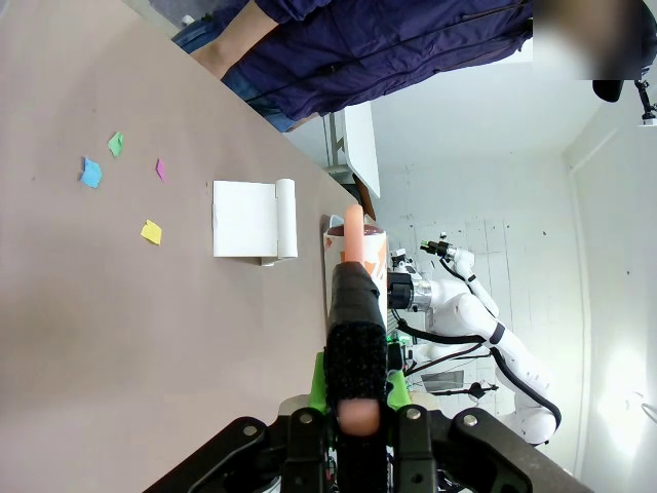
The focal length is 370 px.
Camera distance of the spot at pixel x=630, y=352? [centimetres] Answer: Roughly 226.6 centimetres.
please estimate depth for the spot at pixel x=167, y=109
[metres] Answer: Roughly 0.388 metres.
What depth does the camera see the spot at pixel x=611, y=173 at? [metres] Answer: Roughly 2.504 metres.
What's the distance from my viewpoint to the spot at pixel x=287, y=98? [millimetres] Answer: Roughly 737 millimetres.
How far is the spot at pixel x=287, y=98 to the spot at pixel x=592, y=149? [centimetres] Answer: Roughly 328.5 centimetres.
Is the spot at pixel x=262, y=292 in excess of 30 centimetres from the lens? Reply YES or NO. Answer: YES.
